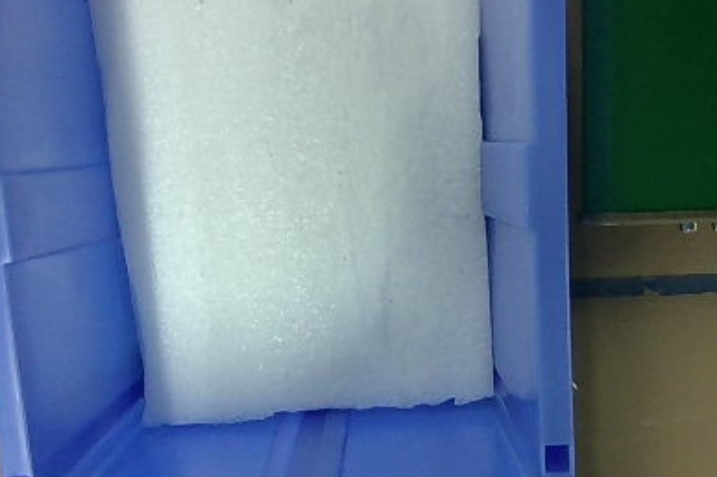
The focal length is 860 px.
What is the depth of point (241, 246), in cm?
39.9
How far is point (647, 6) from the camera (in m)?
0.343
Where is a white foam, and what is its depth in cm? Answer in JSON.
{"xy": [285, 4], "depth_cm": 37.9}
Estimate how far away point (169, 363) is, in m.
0.408
